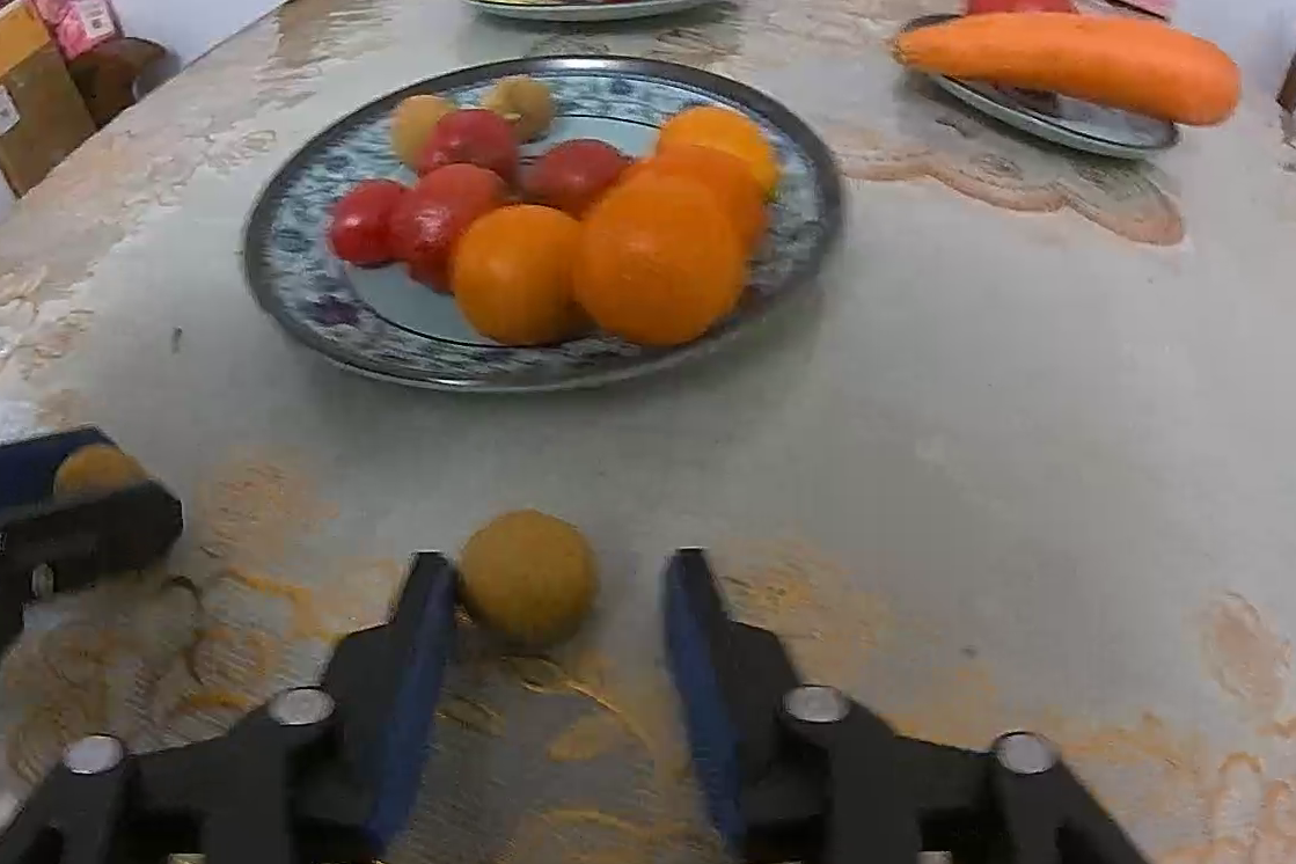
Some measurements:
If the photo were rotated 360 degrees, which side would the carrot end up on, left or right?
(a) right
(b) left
(a)
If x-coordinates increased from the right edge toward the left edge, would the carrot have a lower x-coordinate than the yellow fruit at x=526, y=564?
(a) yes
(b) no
(a)
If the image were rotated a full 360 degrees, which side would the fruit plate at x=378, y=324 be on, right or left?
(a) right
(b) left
(b)
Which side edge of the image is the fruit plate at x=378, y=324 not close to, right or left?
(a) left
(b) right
(b)
